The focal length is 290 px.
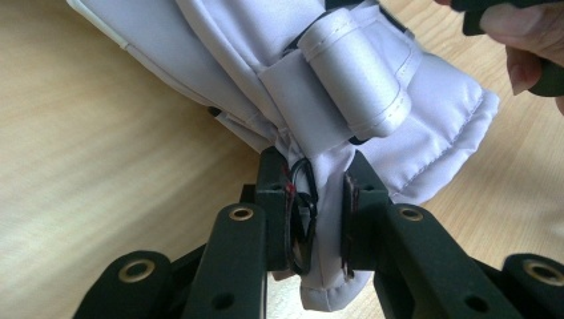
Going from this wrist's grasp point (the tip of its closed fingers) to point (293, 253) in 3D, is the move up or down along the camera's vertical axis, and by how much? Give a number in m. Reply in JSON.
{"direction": "down", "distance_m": 0.021}

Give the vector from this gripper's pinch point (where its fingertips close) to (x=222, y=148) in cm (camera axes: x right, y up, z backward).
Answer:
(-4.0, 1.3, -3.6)

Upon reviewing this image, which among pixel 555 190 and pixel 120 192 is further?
pixel 555 190

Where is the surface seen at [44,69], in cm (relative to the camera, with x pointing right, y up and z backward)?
(-11.1, 4.2, -13.4)

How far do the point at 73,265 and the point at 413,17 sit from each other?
305 mm

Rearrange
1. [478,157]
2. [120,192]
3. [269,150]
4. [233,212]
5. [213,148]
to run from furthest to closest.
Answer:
[478,157]
[213,148]
[120,192]
[269,150]
[233,212]

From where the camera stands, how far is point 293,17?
82mm

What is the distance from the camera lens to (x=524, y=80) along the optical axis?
0.145m

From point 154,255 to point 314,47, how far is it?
0.200 feet

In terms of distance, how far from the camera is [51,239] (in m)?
0.110

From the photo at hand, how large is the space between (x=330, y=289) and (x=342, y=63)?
69 millimetres

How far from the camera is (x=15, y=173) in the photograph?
11.5 cm

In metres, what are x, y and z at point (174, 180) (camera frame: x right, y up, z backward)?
(-0.050, -0.009, -0.135)

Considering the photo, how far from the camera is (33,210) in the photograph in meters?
0.112

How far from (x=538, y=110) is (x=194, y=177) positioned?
1.062ft

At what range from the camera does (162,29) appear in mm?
89

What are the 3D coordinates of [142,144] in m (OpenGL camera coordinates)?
(-0.066, 0.007, -0.136)

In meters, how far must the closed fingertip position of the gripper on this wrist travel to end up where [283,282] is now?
0.054

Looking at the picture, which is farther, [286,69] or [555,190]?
[555,190]

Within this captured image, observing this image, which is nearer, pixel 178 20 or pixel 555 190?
pixel 178 20

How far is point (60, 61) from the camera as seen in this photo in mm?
138

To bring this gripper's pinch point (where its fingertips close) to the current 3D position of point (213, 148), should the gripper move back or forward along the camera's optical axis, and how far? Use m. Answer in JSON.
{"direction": "forward", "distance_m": 0.034}

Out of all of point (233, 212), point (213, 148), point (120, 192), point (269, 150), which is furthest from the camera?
point (213, 148)

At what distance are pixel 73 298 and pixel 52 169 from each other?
0.053m

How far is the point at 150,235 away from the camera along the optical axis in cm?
12.2

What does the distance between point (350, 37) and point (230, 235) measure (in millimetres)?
55

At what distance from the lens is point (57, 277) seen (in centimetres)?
10.6
